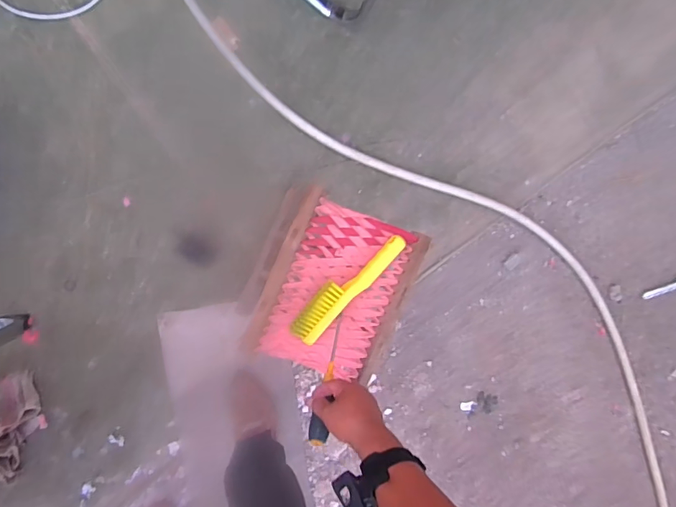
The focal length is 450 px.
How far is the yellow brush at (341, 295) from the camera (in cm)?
79.6
